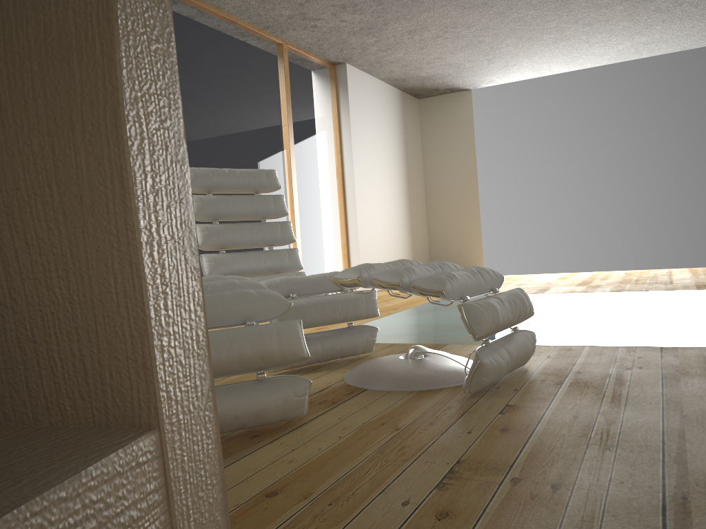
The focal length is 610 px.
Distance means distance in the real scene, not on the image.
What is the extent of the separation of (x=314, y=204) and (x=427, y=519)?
16.3ft

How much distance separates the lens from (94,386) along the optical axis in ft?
0.82

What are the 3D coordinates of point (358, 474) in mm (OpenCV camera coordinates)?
(13, 506, 1349)

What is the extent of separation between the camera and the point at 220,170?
3.18 meters

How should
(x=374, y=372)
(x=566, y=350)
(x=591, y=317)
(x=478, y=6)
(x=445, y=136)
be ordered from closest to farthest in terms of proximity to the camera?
(x=374, y=372) → (x=566, y=350) → (x=591, y=317) → (x=478, y=6) → (x=445, y=136)

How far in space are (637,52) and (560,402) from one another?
619cm

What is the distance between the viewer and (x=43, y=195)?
0.80 ft

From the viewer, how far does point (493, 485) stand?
4.07 feet

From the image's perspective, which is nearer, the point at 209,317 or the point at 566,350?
the point at 209,317

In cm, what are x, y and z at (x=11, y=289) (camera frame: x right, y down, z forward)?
(-14, 2, 25)

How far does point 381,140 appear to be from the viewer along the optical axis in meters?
7.14

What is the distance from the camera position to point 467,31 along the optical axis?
5.74 meters

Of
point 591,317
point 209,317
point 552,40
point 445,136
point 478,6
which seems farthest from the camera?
point 445,136

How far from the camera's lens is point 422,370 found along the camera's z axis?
2.17 m

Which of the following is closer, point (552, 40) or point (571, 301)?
point (571, 301)

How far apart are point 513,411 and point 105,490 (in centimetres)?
169

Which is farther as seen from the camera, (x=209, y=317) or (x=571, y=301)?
(x=571, y=301)

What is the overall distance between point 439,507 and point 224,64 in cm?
436

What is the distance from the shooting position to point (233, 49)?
4990 millimetres

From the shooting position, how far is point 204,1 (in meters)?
4.66

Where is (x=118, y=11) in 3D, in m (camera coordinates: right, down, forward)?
(-0.09, -0.09, 0.23)

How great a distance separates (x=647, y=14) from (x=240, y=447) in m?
5.66

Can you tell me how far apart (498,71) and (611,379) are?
582 cm
